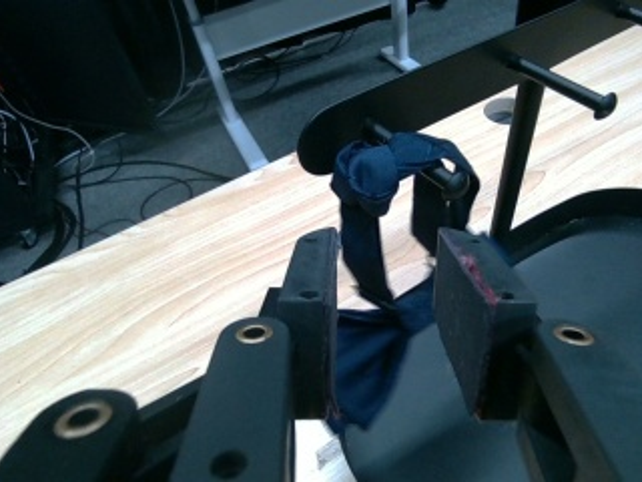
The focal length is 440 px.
### Please estimate how far the spot at pixel (37,143) lies from the dark blue cloth strip at pixel (392,171).
A. 117.6 centimeters
B. 177.9 centimeters
C. 51.4 centimeters
D. 77.8 centimeters
B

### In this picture, how far from the camera is the dark blue cloth strip at pixel (392,171)?
A. 5.5 centimeters
B. 12.1 centimeters
B

### Say the depth of the spot at pixel (23,231).
A. 134.8 centimeters
B. 212.1 centimeters
A

### whats closer to the camera the spot at pixel (95,199) or the spot at pixel (562,31)
A. the spot at pixel (562,31)
B. the spot at pixel (95,199)
A

### Depth estimate for the spot at pixel (37,143), please.
A. 350.7 centimeters
B. 155.6 centimeters
C. 233.6 centimeters
B

### Tell me the distance from the viewpoint to the spot at pixel (568,294).
A. 29.0 centimeters
B. 53.1 centimeters
C. 8.6 centimeters
D. 15.8 centimeters
A

### Which object has the greater depth, the spot at pixel (263,23) or the spot at pixel (498,266)?
A. the spot at pixel (498,266)
B. the spot at pixel (263,23)
B

